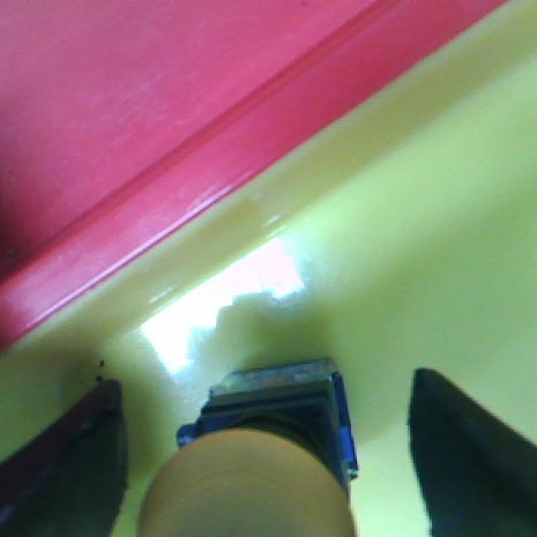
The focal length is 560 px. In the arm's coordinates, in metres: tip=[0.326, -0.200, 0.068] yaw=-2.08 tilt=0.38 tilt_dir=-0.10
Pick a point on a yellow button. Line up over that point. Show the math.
Yellow button: pixel (247, 491)
Where the gripper would land: (273, 418)
Offset right in the image ≈ 0.000 m
Offset up in the image ≈ -0.002 m
Image right, in the arm's axes = (cos(yaw), sin(yaw)) = (cos(-2.08), sin(-2.08)) = (-0.487, -0.873)
Image up, in the arm's axes = (-sin(yaw), cos(yaw)) = (0.873, -0.487)
Move = offset right × image right + offset up × image up = 0.000 × (-0.487, -0.873) + (-0.002) × (0.873, -0.487) = (-0.002, 0.001) m
Target = tip + move = (0.326, -0.200) + (-0.002, 0.001) = (0.324, -0.199) m
Distance to move = √((-0.002)² + 0.001²) = 0.002 m
Already lined up (within 0.02 m)? 0.002 < 0.02, so yes
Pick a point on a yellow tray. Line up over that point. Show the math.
Yellow tray: pixel (475, 231)
Where the gripper would land: (273, 418)
Offset right in the image ≈ 0.048 m
Offset up in the image ≈ 0.038 m
Image right, in the arm's axes = (cos(yaw), sin(yaw)) = (cos(-2.08), sin(-2.08)) = (-0.487, -0.873)
Image up, in the arm's axes = (-sin(yaw), cos(yaw)) = (0.873, -0.487)
Move = offset right × image right + offset up × image up = 0.048 × (-0.487, -0.873) + 0.038 × (0.873, -0.487) = (0.010, -0.060) m
Target = tip + move = (0.326, -0.200) + (0.010, -0.060) = (0.336, -0.260) m
Distance to move = √(0.010² + (-0.060)²) = 0.061 m
Already lined up (within 0.02 m)? 0.061 ≥ 0.02, so no
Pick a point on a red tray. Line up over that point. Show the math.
Red tray: pixel (128, 114)
Where the gripper would land: (273, 418)
Offset right in the image ≈ -0.044 m
Offset up in the image ≈ 0.074 m
Image right, in the arm's axes = (cos(yaw), sin(yaw)) = (cos(-2.08), sin(-2.08)) = (-0.487, -0.873)
Image up, in the arm's axes = (-sin(yaw), cos(yaw)) = (0.873, -0.487)
Move = offset right × image right + offset up × image up = -0.044 × (-0.487, -0.873) + 0.074 × (0.873, -0.487) = (0.086, 0.002) m
Target = tip + move = (0.326, -0.200) + (0.086, 0.002) = (0.412, -0.198) m
Distance to move = √(0.086² + 0.002²) = 0.086 m
Already lined up (within 0.02 m)? 0.086 ≥ 0.02, so no
